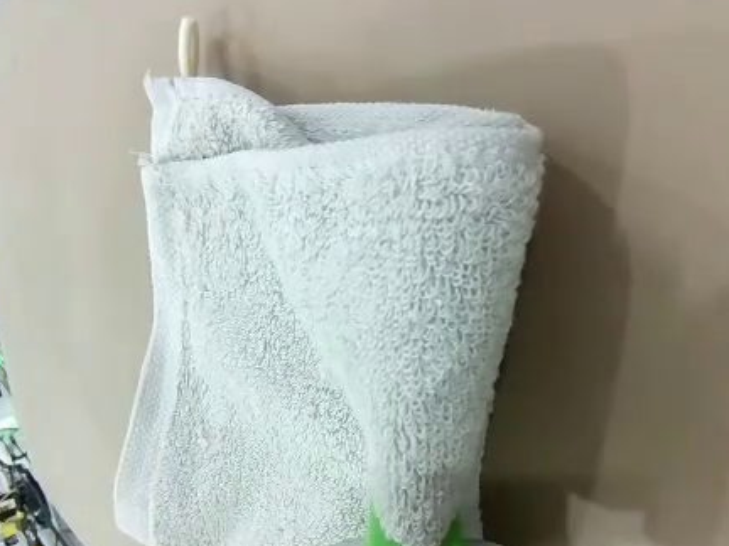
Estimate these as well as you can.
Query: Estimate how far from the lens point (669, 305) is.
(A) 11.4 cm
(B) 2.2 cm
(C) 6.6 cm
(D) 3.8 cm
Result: A
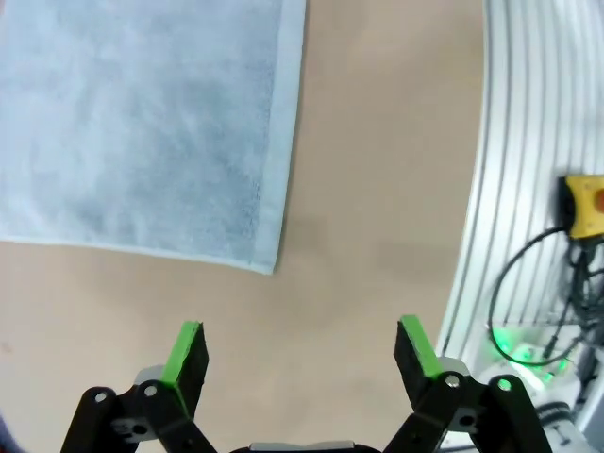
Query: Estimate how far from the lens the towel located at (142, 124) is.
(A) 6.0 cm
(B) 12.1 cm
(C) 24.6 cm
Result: C
